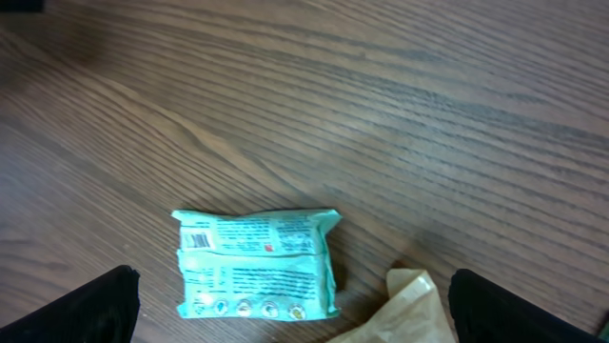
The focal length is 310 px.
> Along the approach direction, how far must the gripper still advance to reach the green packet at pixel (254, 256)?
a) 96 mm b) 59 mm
a
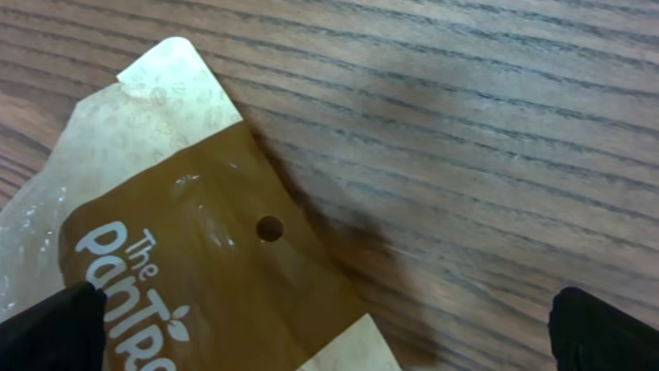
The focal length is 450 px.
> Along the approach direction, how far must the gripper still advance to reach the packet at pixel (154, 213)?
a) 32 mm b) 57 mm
a
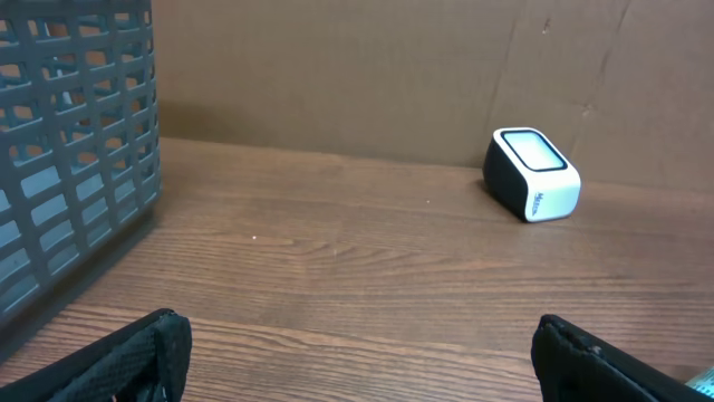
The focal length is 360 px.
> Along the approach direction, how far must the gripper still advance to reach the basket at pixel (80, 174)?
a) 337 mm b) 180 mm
b
